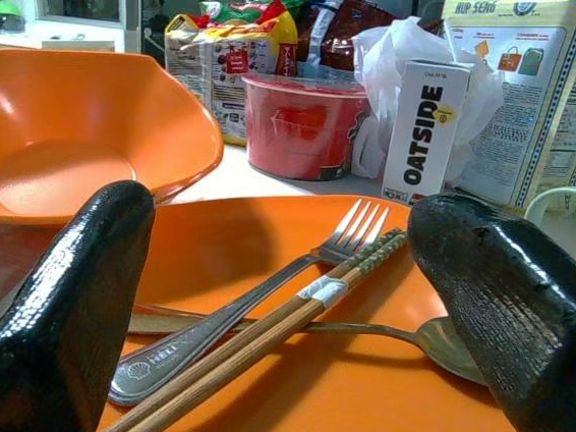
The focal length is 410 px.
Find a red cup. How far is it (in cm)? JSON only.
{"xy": [303, 121], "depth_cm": 35.7}
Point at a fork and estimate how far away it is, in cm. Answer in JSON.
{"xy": [150, 368], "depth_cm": 13.8}
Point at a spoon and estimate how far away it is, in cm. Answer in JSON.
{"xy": [437, 339], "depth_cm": 16.5}
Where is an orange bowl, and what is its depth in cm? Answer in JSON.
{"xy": [57, 125], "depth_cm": 31.2}
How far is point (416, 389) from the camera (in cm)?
15.0
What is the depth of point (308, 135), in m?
0.362
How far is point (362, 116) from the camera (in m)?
0.367
